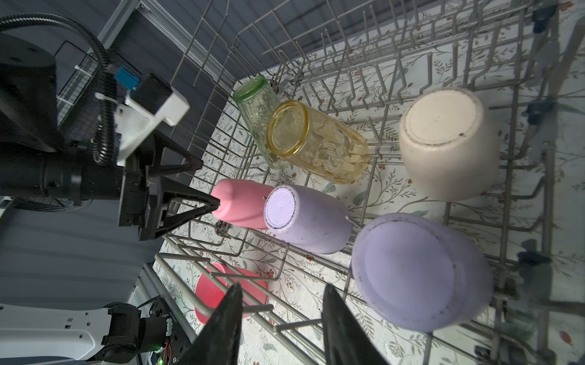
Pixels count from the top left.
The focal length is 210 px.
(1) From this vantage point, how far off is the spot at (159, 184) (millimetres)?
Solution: I'd say 201 millimetres.
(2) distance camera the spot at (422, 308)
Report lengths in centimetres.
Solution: Roughly 10.8 centimetres.
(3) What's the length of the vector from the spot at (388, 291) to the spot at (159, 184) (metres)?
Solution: Close to 0.208 metres.
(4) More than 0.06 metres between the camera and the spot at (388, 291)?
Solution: Yes.
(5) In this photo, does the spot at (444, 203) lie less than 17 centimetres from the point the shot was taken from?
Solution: No.
